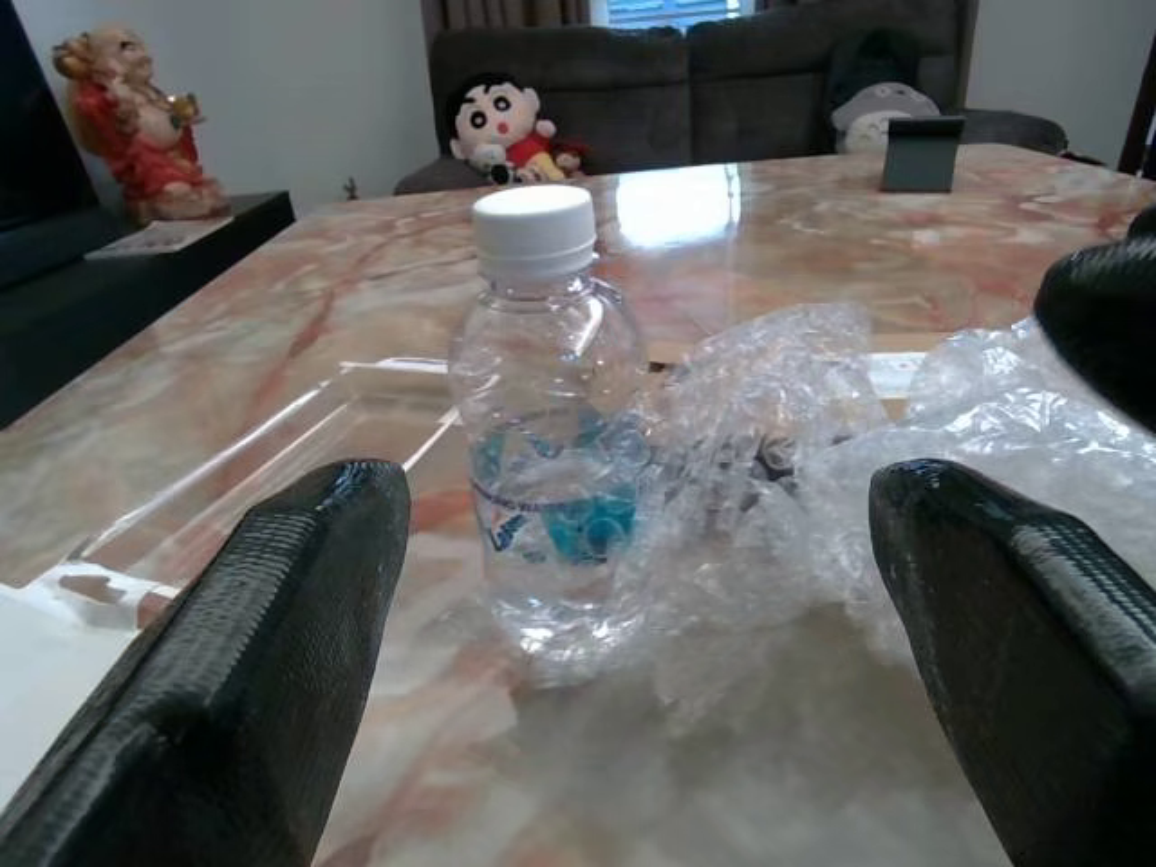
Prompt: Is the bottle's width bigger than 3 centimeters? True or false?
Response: true

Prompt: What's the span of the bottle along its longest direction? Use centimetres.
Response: 14.1 centimeters

